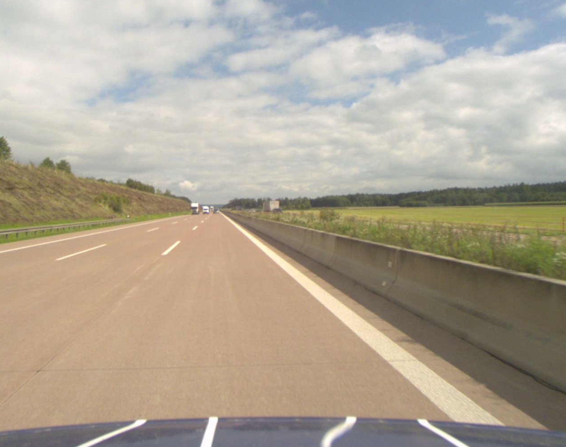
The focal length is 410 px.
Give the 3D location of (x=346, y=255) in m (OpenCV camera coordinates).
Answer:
(1.31, 0.70, 9.55)

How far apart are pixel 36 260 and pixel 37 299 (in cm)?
697

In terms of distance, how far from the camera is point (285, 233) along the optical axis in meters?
17.7

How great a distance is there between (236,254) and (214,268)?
3123mm

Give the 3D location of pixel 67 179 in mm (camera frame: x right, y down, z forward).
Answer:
(-38650, -7854, 67130)

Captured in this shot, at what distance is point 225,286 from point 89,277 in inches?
155

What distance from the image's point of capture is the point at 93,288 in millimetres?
8427

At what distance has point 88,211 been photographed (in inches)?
2093

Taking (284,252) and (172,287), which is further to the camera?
(284,252)

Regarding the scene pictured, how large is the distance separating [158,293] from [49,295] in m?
2.28

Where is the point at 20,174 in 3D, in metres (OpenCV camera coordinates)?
(-34.31, -6.38, 47.95)

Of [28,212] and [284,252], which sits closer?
[284,252]

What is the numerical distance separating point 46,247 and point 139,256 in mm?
8092

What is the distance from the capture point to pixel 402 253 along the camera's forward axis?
7367mm

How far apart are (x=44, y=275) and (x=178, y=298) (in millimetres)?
5231

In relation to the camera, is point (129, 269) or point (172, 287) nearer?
point (172, 287)

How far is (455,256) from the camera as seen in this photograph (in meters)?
6.90

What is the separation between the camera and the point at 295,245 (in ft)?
49.8

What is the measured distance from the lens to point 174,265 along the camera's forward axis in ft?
38.6

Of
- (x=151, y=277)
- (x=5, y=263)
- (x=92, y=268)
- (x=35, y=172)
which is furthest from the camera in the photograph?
(x=35, y=172)

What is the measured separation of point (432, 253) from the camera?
722 cm

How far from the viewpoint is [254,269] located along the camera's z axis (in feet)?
35.9

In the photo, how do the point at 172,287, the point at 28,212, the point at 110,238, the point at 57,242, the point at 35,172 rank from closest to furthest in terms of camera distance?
the point at 172,287 → the point at 57,242 → the point at 110,238 → the point at 28,212 → the point at 35,172
